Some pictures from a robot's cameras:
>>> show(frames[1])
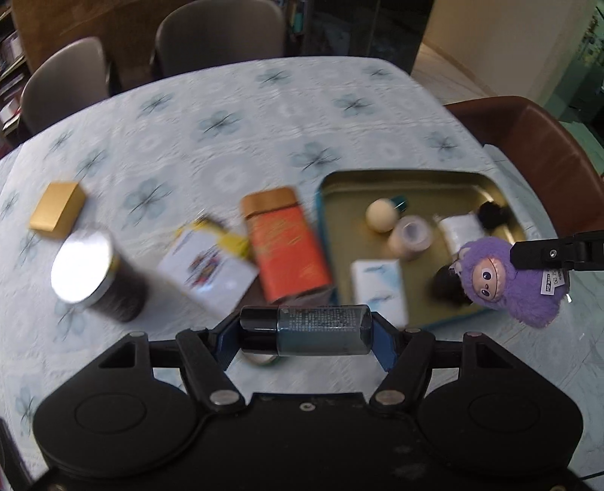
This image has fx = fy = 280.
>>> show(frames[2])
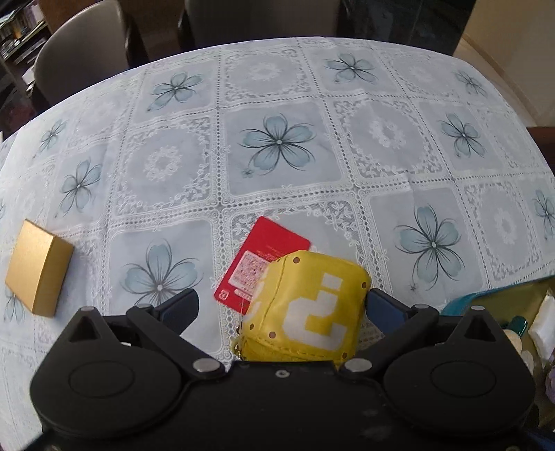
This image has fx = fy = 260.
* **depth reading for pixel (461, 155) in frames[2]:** 26.2 centimetres
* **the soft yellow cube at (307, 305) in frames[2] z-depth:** 12.6 centimetres
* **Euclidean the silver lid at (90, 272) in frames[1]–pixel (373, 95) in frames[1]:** 57.2 centimetres
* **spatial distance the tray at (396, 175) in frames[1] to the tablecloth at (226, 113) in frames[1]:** 31.6 centimetres
